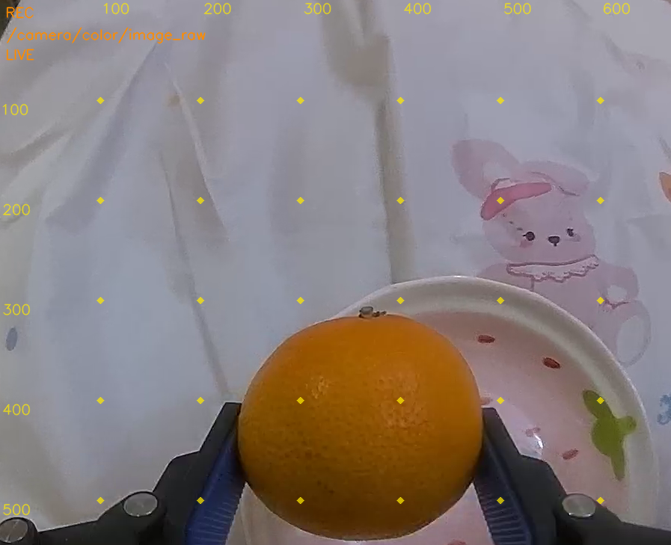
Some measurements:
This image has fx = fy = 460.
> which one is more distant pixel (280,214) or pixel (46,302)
pixel (280,214)
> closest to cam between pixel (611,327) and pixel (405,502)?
pixel (405,502)
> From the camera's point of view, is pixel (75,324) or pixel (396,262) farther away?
pixel (396,262)
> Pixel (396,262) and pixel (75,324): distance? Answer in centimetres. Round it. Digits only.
16
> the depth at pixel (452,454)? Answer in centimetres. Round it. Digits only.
9
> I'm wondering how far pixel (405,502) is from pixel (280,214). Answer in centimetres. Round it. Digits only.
17
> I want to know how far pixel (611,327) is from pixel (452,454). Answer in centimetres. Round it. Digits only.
19
